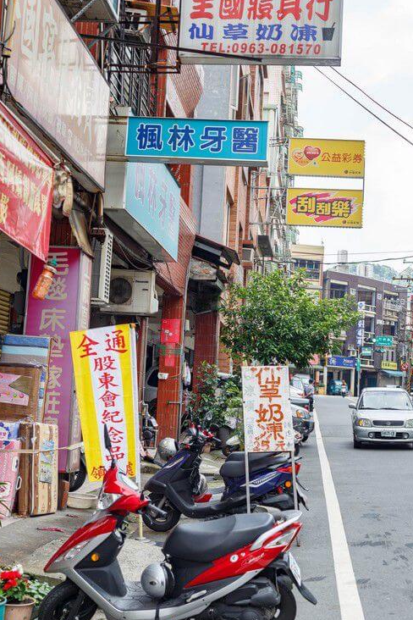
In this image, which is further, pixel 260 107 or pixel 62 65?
pixel 260 107

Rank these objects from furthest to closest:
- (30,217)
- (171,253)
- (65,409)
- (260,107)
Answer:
(260,107) > (171,253) > (65,409) > (30,217)

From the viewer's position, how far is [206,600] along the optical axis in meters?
5.18

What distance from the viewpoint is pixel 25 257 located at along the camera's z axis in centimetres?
1044

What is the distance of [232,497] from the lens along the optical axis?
947cm

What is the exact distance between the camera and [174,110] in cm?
1593

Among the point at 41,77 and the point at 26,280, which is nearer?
the point at 41,77

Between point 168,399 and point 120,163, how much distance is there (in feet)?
26.9

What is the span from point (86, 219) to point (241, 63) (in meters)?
2.88

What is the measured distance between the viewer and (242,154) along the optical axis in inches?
367

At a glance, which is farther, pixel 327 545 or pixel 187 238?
pixel 187 238

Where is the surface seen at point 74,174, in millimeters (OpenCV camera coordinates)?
(-1565, -1605, 9290)

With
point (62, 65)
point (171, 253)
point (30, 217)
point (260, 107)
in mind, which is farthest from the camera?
point (260, 107)

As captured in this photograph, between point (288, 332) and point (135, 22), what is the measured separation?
11250 millimetres

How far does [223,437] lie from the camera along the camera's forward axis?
17257mm

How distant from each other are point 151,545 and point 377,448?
512 inches

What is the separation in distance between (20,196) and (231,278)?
19501 millimetres

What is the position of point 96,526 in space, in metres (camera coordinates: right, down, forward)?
(-0.76, 1.49, 5.40)

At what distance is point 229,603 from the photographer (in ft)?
17.2

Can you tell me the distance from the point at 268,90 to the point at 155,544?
40972 mm

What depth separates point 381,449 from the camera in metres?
20.1

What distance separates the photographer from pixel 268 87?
4617 cm

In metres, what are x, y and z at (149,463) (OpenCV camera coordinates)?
(-0.97, 2.60, 13.26)
